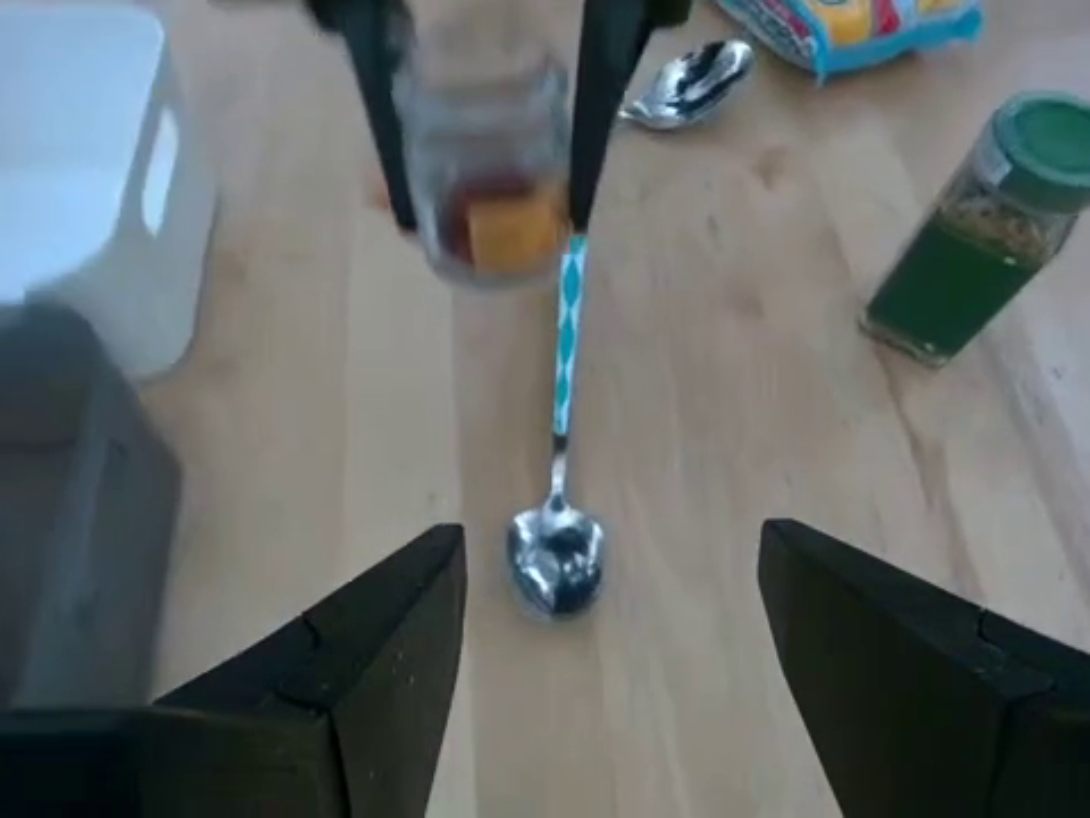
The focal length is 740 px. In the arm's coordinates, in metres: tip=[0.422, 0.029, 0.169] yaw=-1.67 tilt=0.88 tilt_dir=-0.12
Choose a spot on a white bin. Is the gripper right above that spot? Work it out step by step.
White bin: pixel (37, 87)
Spot straight below the gripper: (559, 716)
Error right in the picture ≈ -0.228 m
Error up in the picture ≈ 0.248 m
Picture right, in the arm's axes = (cos(yaw), sin(yaw)) = (cos(-1.67), sin(-1.67)) = (-0.099, -0.995)
Picture up, in the arm's axes = (-sin(yaw), cos(yaw)) = (0.995, -0.099)
Move = error right * picture right + error up * picture up = -0.228 * (-0.099, -0.995) + 0.248 * (0.995, -0.099) = (0.269, 0.202) m
Goal = tip + move = (0.422, 0.029) + (0.269, 0.202) = (0.691, 0.231) m
Length of the move = sqrt(0.269^2 + 0.202^2) = 0.336 m
Lined up (within 0.02 m)? 0.336 >= 0.02, so no
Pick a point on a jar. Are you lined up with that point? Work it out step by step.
Jar: pixel (1050, 157)
Spot straight below the gripper: (559, 716)
Error right in the picture ≈ 0.157 m
Error up in the picture ≈ 0.151 m
Picture right, in the arm's axes = (cos(yaw), sin(yaw)) = (cos(-1.67), sin(-1.67)) = (-0.099, -0.995)
Picture up, in the arm's axes = (-sin(yaw), cos(yaw)) = (0.995, -0.099)
Move = error right * picture right + error up * picture up = 0.157 * (-0.099, -0.995) + 0.151 * (0.995, -0.099) = (0.135, -0.171) m
Goal = tip + move = (0.422, 0.029) + (0.135, -0.171) = (0.557, -0.142) m
Length of the move = sqrt(0.135^2 + (-0.171)^2) = 0.218 m
Lined up (within 0.02 m)? 0.218 >= 0.02, so no
